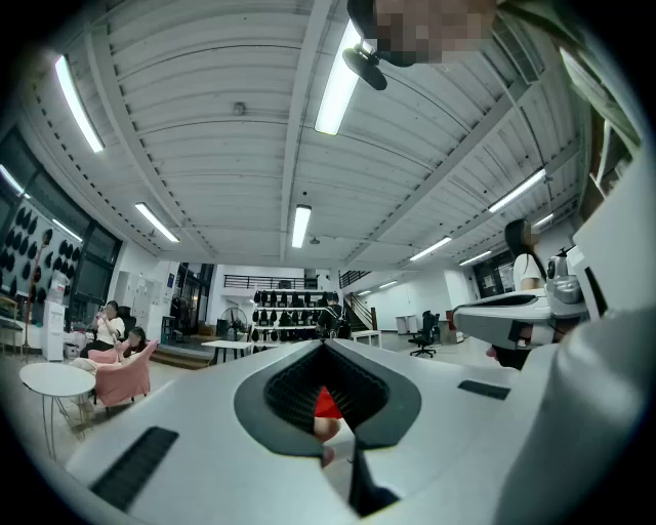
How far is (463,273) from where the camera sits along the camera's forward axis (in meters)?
4.75

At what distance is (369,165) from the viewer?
1737mm

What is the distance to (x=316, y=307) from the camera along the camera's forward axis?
3.59m

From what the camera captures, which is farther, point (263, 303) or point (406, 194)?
point (263, 303)

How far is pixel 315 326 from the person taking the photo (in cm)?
340.5

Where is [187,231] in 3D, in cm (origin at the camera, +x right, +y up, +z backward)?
(-273.6, 62.1, -243.3)

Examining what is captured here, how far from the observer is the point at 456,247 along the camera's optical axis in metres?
4.03

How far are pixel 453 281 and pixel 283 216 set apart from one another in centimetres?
574.3

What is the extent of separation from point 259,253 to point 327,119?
362.1cm

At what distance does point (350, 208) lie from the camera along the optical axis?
252.6 cm

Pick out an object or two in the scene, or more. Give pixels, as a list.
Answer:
- ribbed ceiling (204, 123)

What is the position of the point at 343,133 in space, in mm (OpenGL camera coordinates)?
(203, 1366, -1349)

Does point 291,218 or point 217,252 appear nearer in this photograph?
point 291,218

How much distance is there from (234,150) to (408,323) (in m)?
6.83

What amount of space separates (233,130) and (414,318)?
6.81 metres

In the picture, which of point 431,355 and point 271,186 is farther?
point 431,355

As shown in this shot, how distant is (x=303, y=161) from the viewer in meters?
1.66

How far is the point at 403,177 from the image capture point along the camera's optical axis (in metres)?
1.90
